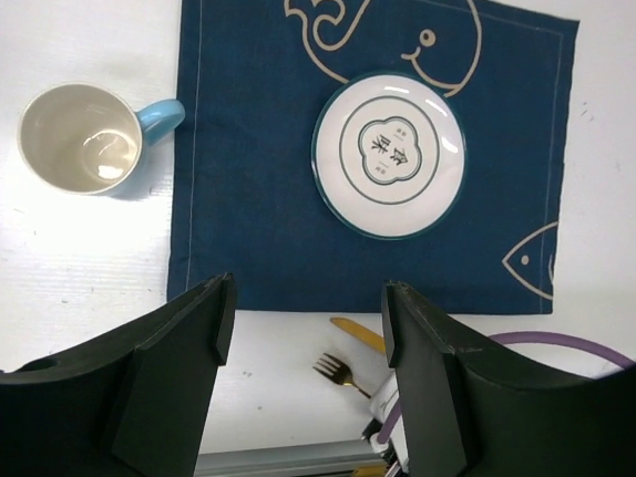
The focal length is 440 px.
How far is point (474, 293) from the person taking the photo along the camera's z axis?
516 millimetres

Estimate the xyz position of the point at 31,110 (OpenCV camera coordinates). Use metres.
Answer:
(-0.203, -0.091, 0.307)

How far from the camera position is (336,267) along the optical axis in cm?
47.2

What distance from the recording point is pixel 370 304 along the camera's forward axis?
0.48m

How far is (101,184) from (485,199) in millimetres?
416

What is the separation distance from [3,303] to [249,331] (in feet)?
0.75

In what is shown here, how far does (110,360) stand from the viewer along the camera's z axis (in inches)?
3.10

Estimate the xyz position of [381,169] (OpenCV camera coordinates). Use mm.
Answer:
(70, -75, 477)

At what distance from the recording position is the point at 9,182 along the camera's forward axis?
1.292ft

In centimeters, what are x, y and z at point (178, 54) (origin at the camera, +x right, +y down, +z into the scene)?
(-13.5, -17.9, 42.2)

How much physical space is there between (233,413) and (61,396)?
17.03 inches

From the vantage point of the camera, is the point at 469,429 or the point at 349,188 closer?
the point at 469,429

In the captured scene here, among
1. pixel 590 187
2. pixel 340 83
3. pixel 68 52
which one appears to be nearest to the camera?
pixel 68 52

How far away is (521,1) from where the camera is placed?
515 mm

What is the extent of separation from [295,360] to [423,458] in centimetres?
38.4

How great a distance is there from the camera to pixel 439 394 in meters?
0.08

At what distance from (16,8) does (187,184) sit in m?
0.21

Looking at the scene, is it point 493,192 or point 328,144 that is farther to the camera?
point 493,192

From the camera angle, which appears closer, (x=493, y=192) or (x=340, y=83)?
(x=340, y=83)

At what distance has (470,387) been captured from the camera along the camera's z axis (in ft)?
0.21

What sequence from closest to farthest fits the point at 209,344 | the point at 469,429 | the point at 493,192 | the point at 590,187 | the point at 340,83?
the point at 469,429
the point at 209,344
the point at 340,83
the point at 493,192
the point at 590,187

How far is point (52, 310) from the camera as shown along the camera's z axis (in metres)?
0.41

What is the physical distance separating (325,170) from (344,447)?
1.018 ft
